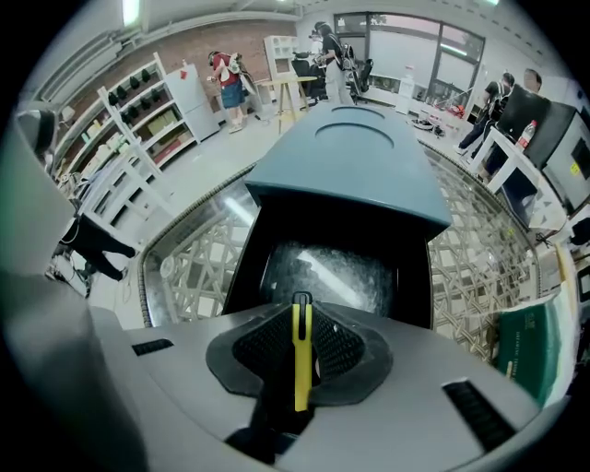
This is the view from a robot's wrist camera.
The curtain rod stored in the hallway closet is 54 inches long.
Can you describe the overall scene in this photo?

A fisheye view from a gripper looks toward a blue-grey box with an open front, set on a lattice-patterned glass table. Behind it is a bright room with white shelves, a brick wall and large windows. Several people are standing around in the background.

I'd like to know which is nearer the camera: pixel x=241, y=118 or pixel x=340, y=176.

pixel x=340, y=176

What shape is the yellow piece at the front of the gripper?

A long, narrow strip

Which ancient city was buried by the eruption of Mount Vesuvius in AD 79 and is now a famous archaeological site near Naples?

The city was Pompeii.

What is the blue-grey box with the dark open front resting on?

It is resting on a glass-topped table with a woven lattice pattern.

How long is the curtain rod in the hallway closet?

The curtain rod is 54 inches long.

